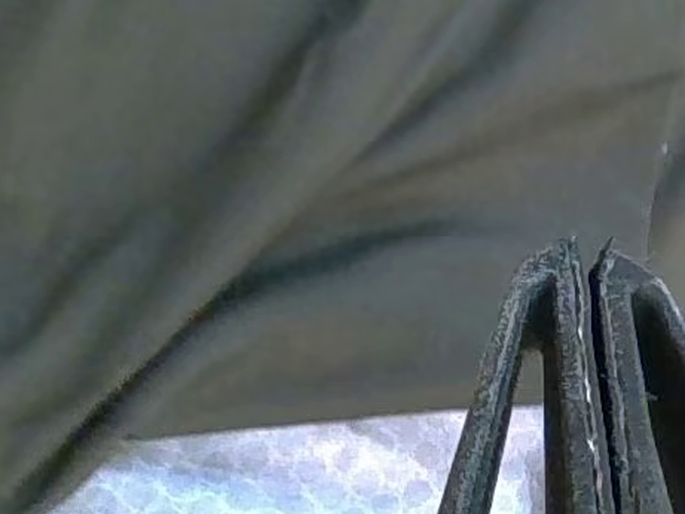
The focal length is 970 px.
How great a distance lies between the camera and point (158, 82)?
0.185 m

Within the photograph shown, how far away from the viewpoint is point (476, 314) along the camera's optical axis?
0.687ft

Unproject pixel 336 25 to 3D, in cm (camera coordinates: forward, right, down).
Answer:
(18.7, 0.0, -4.3)

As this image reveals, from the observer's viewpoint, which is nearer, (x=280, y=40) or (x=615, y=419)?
(x=615, y=419)

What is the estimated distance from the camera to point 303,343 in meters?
0.198

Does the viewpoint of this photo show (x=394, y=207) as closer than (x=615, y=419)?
No

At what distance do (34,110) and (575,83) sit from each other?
106 mm

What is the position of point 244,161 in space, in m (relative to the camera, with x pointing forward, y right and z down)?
(0.189, -0.018, -0.018)

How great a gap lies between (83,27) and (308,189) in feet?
0.157

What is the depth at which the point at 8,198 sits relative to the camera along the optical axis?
189 mm

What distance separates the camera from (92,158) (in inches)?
7.38

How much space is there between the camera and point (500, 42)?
19.8 centimetres

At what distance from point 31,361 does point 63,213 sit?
28mm

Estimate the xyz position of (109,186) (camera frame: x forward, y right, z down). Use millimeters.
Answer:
(189, -42, -13)

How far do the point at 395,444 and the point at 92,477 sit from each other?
0.064 m

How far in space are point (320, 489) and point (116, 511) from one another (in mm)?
42

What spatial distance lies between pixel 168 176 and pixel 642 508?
0.127 metres

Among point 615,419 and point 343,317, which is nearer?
point 615,419

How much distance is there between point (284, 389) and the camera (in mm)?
201

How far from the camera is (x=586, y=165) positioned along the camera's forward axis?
0.696 ft

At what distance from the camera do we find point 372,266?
0.199 m
